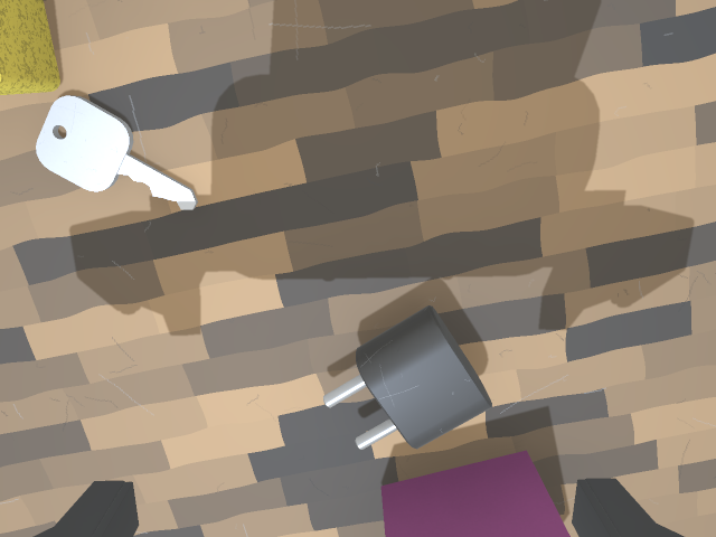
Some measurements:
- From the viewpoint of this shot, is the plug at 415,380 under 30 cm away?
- yes
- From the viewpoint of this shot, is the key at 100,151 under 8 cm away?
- no
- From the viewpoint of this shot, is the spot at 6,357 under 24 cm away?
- yes
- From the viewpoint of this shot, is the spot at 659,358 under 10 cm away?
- no
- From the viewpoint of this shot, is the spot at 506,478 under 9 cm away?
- no
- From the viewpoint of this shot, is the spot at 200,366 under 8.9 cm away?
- no
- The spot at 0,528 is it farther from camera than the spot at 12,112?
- yes
